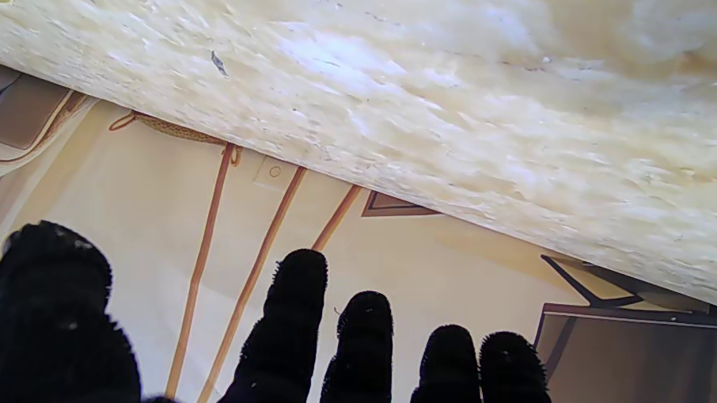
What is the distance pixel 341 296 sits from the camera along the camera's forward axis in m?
0.479

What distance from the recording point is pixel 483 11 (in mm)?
156

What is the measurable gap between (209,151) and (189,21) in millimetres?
329

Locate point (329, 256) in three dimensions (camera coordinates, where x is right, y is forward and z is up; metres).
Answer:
(-0.034, 0.492, -0.063)

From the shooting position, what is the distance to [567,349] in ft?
1.506

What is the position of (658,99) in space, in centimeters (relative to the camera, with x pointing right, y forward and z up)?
(11.0, 16.9, 3.7)

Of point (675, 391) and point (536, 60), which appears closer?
point (536, 60)

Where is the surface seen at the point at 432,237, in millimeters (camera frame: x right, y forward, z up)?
(82, 487, -41)

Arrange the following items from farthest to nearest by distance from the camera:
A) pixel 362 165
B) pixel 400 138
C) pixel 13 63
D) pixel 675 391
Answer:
pixel 13 63 > pixel 675 391 > pixel 362 165 > pixel 400 138

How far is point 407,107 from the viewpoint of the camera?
254 millimetres

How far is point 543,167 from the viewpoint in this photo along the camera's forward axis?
26.6 cm

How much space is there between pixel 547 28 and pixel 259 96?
221 mm

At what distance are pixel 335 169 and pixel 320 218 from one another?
0.071 meters

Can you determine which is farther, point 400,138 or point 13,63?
point 13,63

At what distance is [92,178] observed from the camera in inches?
21.61

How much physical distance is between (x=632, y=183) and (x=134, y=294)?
504 millimetres

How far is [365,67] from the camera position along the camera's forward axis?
22.5cm

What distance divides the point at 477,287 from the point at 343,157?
0.206 meters

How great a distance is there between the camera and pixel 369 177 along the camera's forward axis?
0.451m

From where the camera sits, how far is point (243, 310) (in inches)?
19.04

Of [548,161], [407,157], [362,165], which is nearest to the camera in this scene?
[548,161]

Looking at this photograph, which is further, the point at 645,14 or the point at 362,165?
the point at 362,165

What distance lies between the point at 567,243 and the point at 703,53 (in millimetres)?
303
